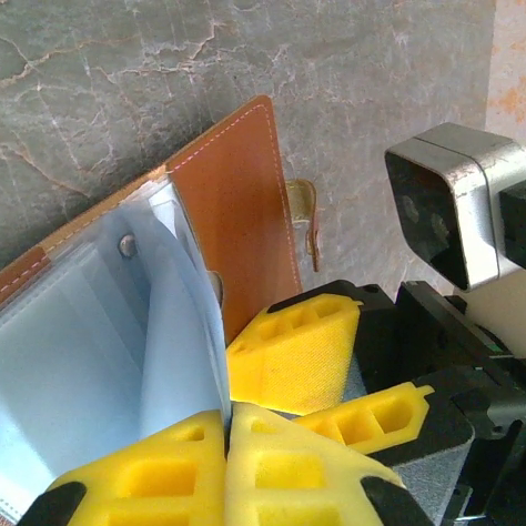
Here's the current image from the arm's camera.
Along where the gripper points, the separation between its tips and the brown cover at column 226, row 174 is 8.6 centimeters.
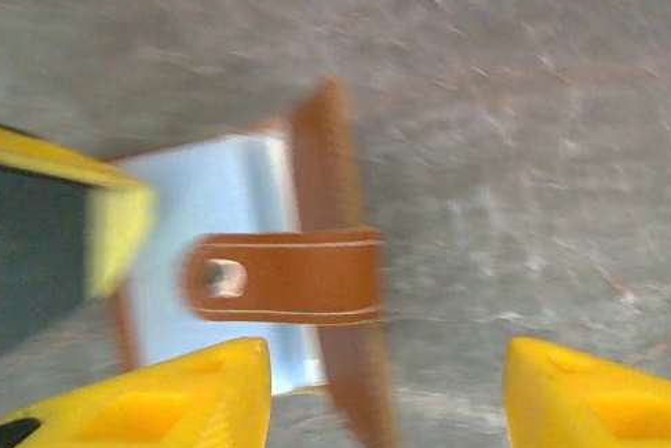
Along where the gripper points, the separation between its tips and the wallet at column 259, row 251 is 4.3 centimeters.
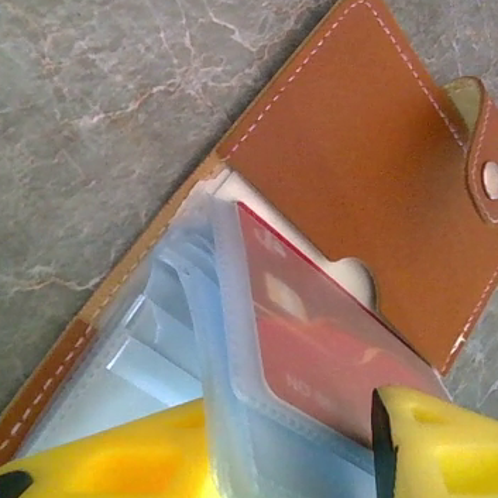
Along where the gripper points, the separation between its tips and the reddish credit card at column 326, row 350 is 1.7 centimeters.
